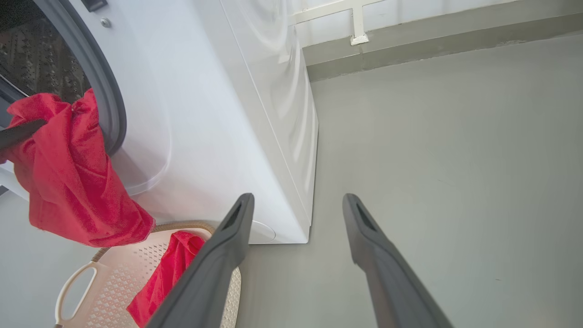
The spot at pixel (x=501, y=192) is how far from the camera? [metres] 0.439 m.
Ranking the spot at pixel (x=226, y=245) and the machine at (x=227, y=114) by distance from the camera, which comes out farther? The machine at (x=227, y=114).
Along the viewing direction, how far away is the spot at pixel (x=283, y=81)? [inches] 15.1 in.
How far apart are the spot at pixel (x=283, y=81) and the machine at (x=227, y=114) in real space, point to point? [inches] 7.3 in.
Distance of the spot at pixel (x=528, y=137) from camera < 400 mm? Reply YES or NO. NO.
